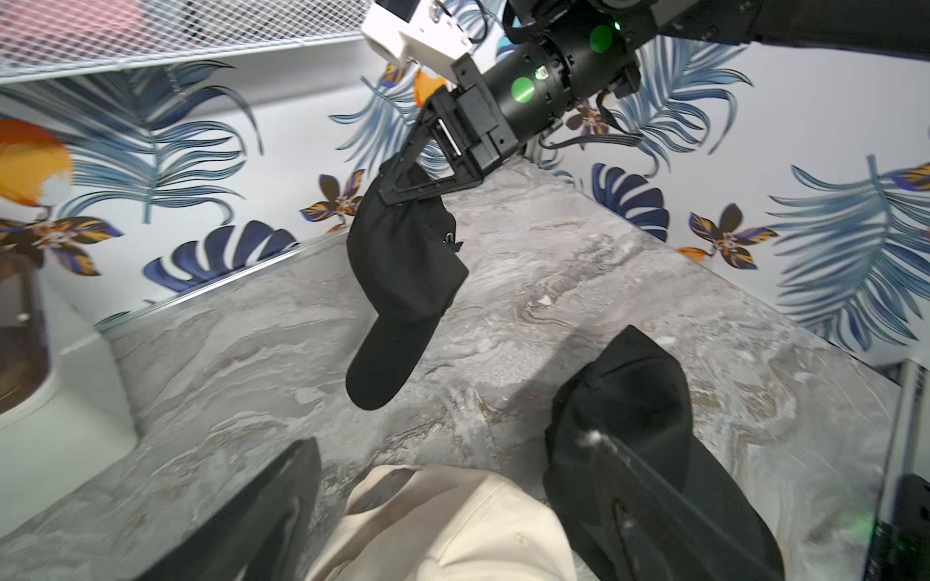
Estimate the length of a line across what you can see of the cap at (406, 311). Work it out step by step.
Physical span ≈ 13.9 cm
Edge pixels: (406, 379), (407, 203)
Apparent span = √((407 − 406)² + (379 − 203)²) = 176 px
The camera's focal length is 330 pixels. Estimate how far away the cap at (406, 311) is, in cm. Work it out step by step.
Distance from the camera = focal length × physical span ÷ apparent span = 330 × 13.9 ÷ 176 = 26.1 cm
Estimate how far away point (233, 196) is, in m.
0.47
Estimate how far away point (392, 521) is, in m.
0.29
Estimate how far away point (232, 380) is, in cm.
39.9
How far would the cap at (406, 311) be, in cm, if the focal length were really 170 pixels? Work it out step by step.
Distance from the camera = focal length × physical span ÷ apparent span = 170 × 13.9 ÷ 176 = 13.4 cm
